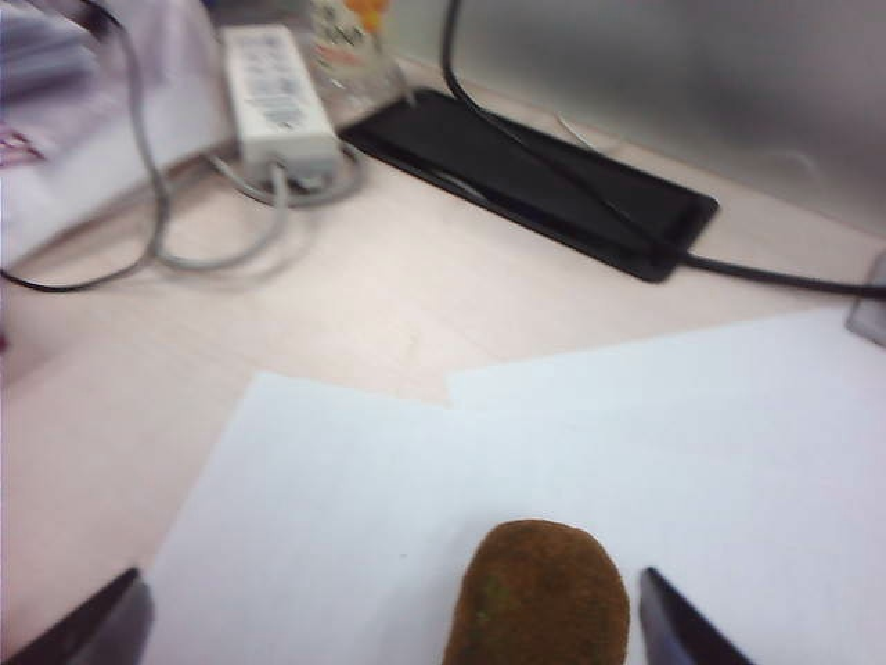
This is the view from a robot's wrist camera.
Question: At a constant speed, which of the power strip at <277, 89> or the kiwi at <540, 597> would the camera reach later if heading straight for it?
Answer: the power strip

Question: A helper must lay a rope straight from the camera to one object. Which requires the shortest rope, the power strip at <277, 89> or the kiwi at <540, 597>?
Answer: the kiwi

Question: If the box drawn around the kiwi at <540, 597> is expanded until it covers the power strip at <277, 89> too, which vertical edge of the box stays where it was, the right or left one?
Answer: right

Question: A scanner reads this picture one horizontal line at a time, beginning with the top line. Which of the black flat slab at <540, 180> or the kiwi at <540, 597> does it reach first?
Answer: the black flat slab

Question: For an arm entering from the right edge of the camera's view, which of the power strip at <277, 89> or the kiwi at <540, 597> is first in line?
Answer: the kiwi

